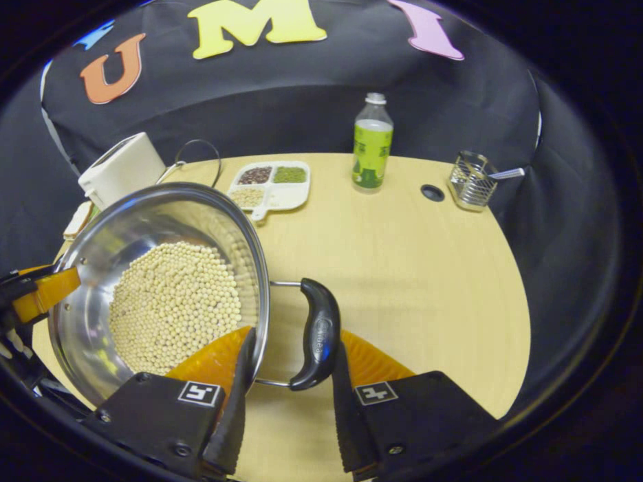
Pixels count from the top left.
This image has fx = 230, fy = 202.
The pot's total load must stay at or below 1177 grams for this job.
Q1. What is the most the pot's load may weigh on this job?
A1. The pot's load may weigh at most 1177 grams.

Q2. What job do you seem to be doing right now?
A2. Holding or moving a pot by its handle

Q3. Would you say the spot at pixel (x=309, y=368) lies more than 4 cm from where the camera is?
A3. Yes

Q4. Give me the range from the camera to the table located at (x=408, y=267).
A4. Around 31.4 cm

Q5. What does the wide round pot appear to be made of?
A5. Shiny metal

Q6. In this picture, how far from the camera is the spot at pixel (x=465, y=247)?
A6. Around 33.6 cm

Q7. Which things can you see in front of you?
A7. A pot of beans, a divided tray, a bottle, a wire basket and colored letters

Q8. Depth-wise, which is further back, the spot at pixel (x=458, y=315) or the spot at pixel (x=238, y=264)?
A8. The spot at pixel (x=458, y=315)

